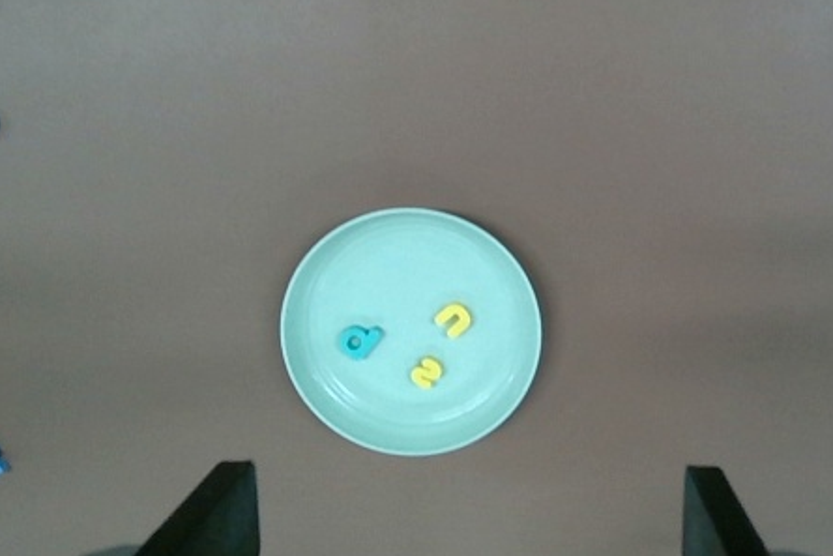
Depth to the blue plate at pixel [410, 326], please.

572 mm

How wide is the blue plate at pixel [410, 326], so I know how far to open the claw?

197 mm

